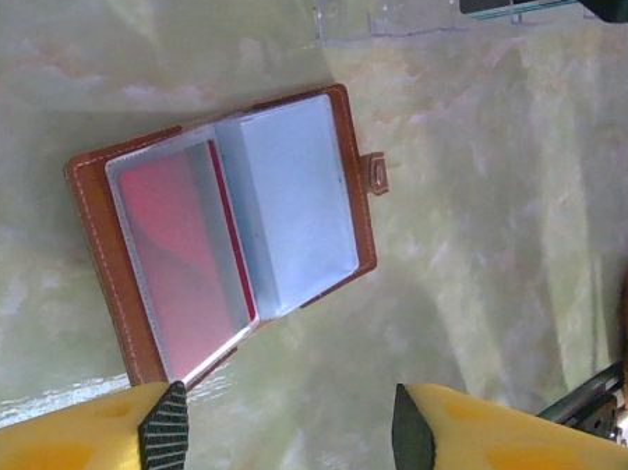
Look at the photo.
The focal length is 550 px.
Does the end effector need a leftward or rightward shift to align with the card holder located at <223, 222>? left
How far ahead along the tool axis is the card holder located at <223, 222> from the TCP? 13.4cm
